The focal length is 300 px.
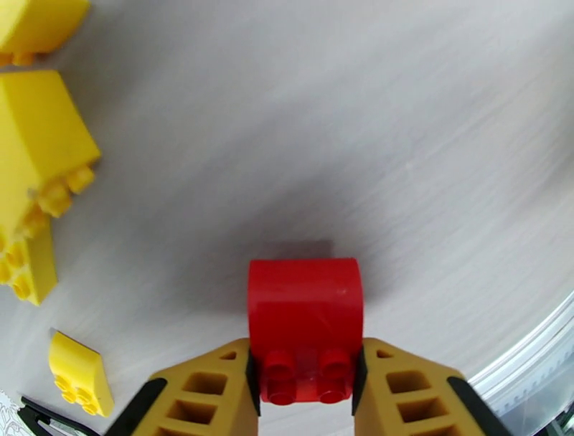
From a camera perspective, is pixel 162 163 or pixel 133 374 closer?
pixel 162 163

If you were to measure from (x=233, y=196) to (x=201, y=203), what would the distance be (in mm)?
10

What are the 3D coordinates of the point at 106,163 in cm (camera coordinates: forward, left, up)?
(8.0, 6.0, 1.5)

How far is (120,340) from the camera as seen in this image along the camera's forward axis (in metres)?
0.106

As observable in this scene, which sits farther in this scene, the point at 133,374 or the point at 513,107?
the point at 133,374

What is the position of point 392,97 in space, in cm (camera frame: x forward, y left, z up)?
(7.9, -2.8, 3.3)

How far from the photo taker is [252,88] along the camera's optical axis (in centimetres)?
7.6

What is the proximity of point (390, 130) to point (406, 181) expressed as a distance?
0.017m

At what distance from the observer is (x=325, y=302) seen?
2.98 inches

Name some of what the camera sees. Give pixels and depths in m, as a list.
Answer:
- red brick (305, 309): 0.076 m

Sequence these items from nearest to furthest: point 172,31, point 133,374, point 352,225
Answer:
point 172,31 → point 352,225 → point 133,374

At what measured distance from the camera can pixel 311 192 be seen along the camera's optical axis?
8.8 cm

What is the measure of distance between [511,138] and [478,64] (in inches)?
1.18

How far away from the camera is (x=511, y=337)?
126 millimetres

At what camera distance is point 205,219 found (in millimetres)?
89

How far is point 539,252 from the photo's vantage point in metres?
0.105

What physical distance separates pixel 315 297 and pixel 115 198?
0.069m

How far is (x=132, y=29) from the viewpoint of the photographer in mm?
65
